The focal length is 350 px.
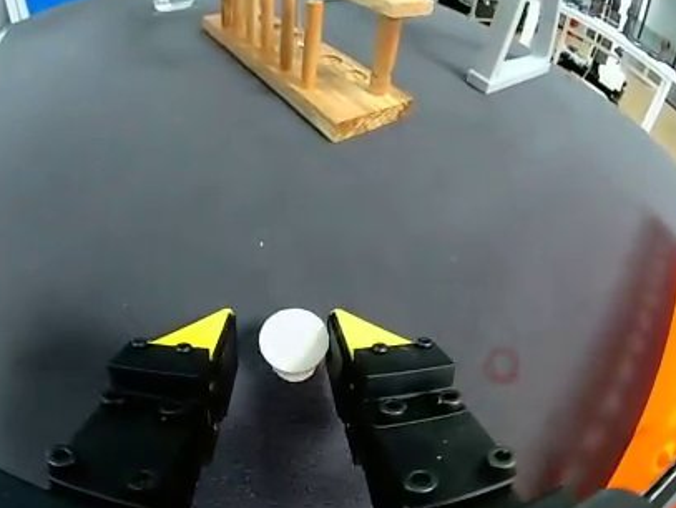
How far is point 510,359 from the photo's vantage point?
135mm

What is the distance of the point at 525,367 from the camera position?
5.25 inches

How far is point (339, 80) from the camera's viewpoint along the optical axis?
8.73 inches

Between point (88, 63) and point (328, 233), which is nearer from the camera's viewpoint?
point (328, 233)

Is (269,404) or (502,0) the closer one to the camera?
(269,404)

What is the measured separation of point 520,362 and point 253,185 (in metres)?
0.157

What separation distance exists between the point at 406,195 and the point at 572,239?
0.361ft

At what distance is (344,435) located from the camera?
11.4 centimetres

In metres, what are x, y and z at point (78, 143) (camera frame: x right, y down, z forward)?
(-0.171, -0.067, 0.178)

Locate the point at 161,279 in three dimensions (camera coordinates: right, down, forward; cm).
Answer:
(-7.4, 1.3, 13.7)

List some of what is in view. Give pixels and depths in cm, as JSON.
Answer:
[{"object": "white stopper", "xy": [293, 342], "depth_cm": 10.5}]

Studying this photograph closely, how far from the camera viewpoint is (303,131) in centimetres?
20.5

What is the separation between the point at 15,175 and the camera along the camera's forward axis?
0.505ft

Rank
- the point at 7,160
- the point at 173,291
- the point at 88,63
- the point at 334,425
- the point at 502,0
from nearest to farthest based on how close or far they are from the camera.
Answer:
the point at 334,425 → the point at 173,291 → the point at 7,160 → the point at 502,0 → the point at 88,63

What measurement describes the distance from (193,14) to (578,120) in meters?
0.461

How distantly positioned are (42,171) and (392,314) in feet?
0.723

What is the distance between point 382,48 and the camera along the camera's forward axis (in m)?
0.185

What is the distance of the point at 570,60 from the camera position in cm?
225.1
